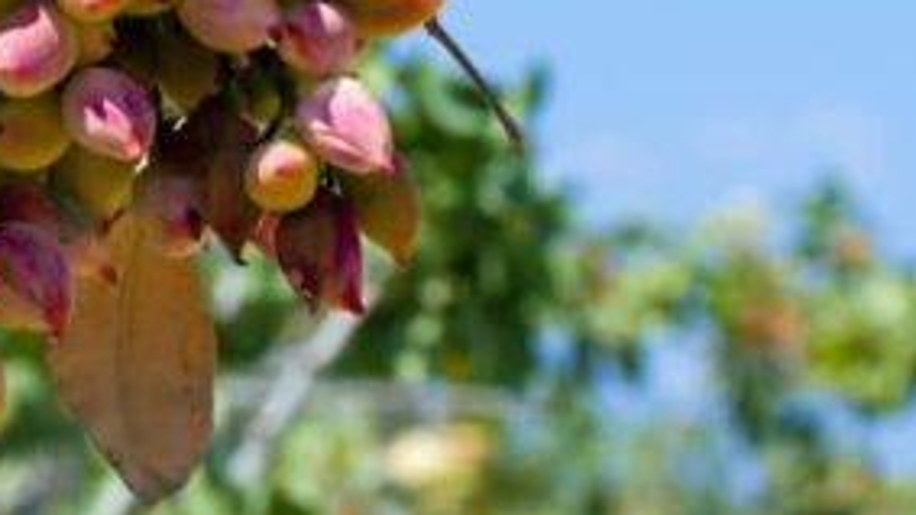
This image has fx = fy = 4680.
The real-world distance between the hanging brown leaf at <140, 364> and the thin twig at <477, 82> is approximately 0.078 meters.
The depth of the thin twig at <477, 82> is 0.814 meters.
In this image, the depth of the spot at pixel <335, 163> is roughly 0.744 meters.
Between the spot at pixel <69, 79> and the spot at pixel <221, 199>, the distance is 0.034 meters.
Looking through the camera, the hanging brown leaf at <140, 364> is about 0.794 meters away.
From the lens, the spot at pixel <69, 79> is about 0.739 meters away.
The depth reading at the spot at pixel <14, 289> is 0.729 meters.
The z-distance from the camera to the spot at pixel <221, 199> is 0.753 meters.
